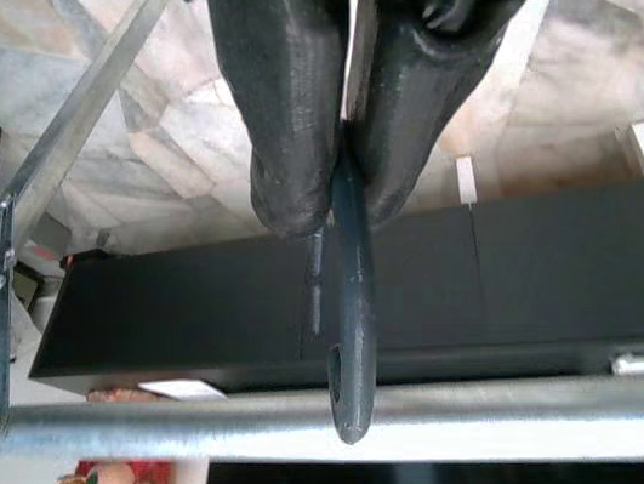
In this image, the depth of pixel (536,269) is roughly 34 inches.
In this image, the depth of pixel (348,325) is roughly 3 inches.
In this image, the depth of pixel (528,212) is roughly 36 inches.
In this image, the depth of pixel (218,155) is roughly 47 inches.
In this image, the depth of pixel (550,95) is roughly 39 inches.
